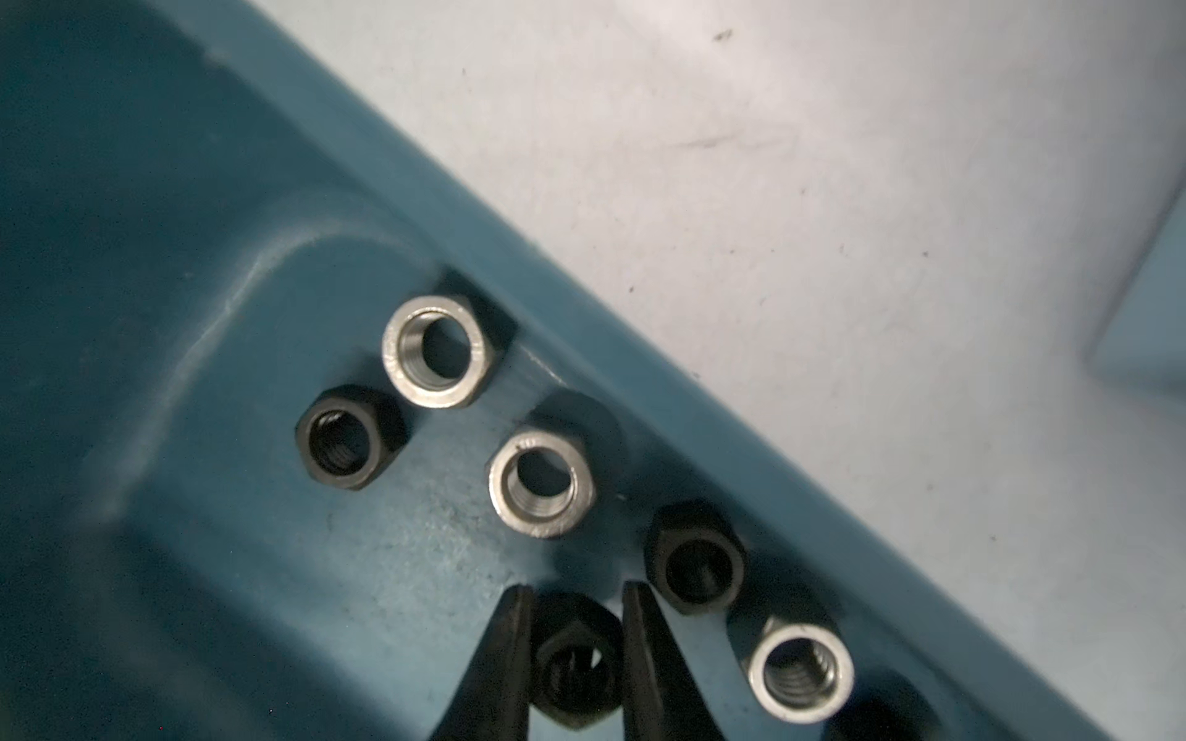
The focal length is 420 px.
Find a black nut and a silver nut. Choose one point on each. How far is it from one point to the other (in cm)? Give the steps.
Black nut: pixel (352, 436), depth ≈ 10.4 cm
Silver nut: pixel (434, 392), depth ≈ 9.2 cm
Offset across the image ≈ 2.7 cm
Depth offset = 10.4 - 9.2 = 1.2 cm
Total distance = sqrt(offset across the image^2 + depth offset^2) = sqrt(2.7^2 + 1.2^2) = 3.0 cm
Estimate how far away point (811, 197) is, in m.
0.096
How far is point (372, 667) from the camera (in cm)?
11.4
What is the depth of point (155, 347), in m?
0.106
